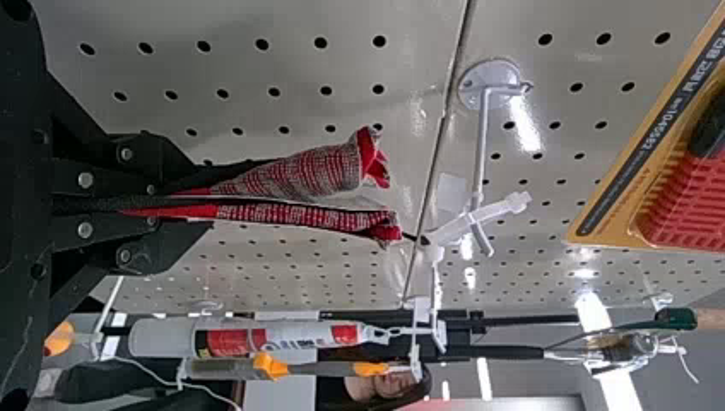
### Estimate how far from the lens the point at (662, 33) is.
Roughly 18.1 cm.

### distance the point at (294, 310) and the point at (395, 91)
It comes to 39.5 cm.

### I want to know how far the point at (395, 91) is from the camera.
It's 20.9 cm away.

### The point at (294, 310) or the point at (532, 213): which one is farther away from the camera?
The point at (294, 310) is the more distant one.

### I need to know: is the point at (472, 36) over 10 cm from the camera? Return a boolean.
true

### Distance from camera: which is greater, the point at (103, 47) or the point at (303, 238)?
The point at (303, 238), by depth.

